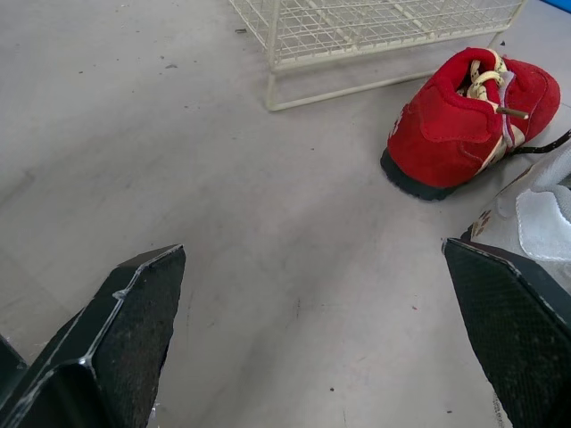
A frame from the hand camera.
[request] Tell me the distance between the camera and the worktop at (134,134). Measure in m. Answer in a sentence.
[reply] The depth is 0.20 m.
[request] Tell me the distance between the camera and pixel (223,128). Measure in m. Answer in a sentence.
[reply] The depth is 0.21 m.
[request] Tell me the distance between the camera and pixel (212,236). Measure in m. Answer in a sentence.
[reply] The depth is 0.17 m.
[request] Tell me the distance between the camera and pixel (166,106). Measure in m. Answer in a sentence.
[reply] The depth is 0.22 m.
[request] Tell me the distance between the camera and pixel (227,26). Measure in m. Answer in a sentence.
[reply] The depth is 0.27 m.
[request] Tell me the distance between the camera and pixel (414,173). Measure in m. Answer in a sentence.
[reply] The depth is 0.21 m.
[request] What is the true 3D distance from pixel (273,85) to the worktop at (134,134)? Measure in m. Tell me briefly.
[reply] 0.09 m
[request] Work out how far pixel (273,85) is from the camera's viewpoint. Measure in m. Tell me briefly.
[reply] About 0.22 m.
